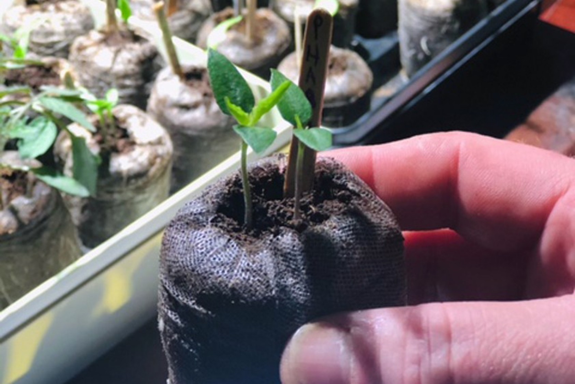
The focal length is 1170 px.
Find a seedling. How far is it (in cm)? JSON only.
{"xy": [242, 113], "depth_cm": 20.9}
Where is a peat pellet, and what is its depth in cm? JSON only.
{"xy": [120, 173], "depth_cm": 36.4}
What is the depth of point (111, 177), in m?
0.365
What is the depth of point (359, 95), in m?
0.433
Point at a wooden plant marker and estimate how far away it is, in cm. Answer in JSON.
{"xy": [311, 91], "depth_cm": 21.4}
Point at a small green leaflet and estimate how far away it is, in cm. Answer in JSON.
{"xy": [228, 83], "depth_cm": 21.1}
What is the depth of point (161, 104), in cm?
39.9
